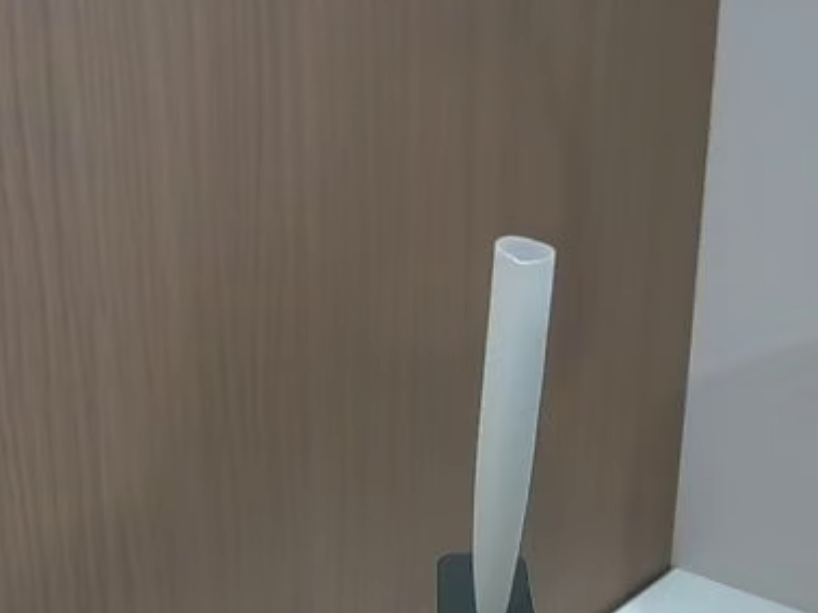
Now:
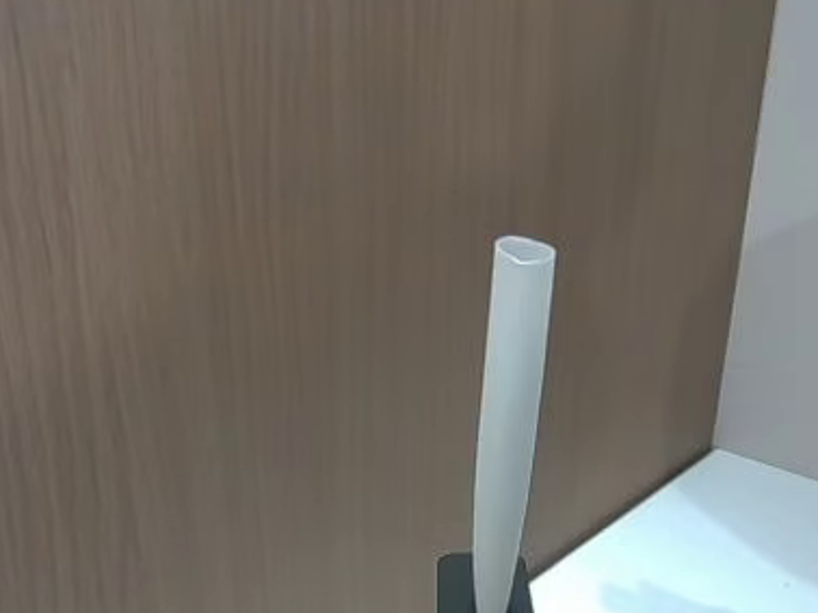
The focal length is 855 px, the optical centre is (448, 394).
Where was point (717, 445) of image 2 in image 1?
[675, 564]
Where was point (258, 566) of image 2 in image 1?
out of view
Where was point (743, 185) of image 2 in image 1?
[685, 330]
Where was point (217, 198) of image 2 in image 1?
[213, 386]
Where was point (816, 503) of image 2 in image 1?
out of view
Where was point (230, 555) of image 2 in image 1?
out of view
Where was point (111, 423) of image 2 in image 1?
[122, 571]
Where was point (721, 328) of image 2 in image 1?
[673, 456]
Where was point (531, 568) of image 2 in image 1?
out of view
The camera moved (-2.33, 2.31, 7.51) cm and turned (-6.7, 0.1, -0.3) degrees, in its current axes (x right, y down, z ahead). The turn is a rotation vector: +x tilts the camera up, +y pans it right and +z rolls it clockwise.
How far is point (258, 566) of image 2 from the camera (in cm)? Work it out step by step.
In image 1: out of view, so can't triangulate
Estimated depth ≈ 39.1 cm
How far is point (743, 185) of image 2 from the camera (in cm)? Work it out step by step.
In image 1: (685, 330)
Lens distortion: small
Corrected for the turn = (685, 330) rotated by (6.7, -0.1, 0.3) degrees = (688, 229)
Shift in x = 688 - 743 = -55 px
Pixels from centre = 688 - 448 = 240 px
Depth = (focal length × move right - pixels from centre × move ahead) / shift = (855 × (-2.33) - 240 × 7.51) / (-55) = (-1992.15 - 1802.4) / (-55) = -3794.55 / (-55) = 69.0 cm
